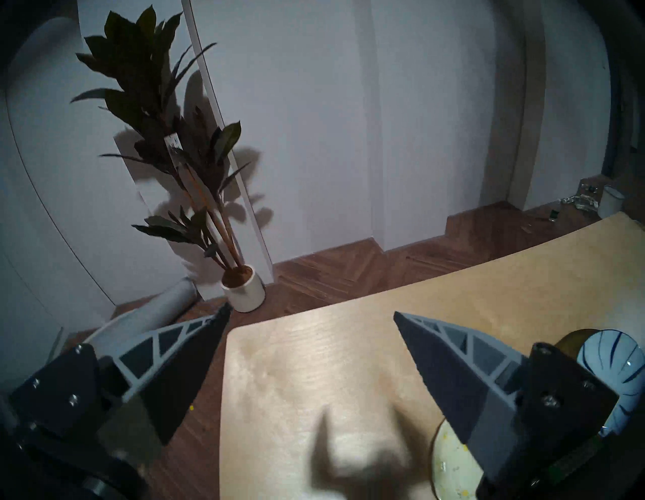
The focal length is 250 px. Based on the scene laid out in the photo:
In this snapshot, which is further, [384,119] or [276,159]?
[276,159]

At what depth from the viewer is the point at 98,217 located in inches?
52.73

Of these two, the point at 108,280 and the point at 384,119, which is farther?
the point at 108,280

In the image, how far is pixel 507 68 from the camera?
1.320m

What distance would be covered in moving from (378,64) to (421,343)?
136.1cm

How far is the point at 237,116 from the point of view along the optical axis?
48.76 inches

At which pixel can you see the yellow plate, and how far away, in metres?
(450, 464), 0.237 metres

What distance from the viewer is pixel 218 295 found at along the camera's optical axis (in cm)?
165.7

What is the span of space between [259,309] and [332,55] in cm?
148.4

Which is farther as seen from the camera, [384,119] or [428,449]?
[384,119]

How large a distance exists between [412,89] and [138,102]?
123.1cm

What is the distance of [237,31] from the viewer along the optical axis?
1.009m

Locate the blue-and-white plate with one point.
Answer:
(599, 349)

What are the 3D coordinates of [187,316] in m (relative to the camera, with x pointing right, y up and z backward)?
(-0.846, -0.448, -1.536)

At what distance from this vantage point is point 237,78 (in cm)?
113.5

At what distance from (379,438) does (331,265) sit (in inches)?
56.14

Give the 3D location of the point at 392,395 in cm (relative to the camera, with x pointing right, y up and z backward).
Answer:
(11.0, -21.2, -33.3)

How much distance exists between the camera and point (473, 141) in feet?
5.240

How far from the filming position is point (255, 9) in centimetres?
96.3
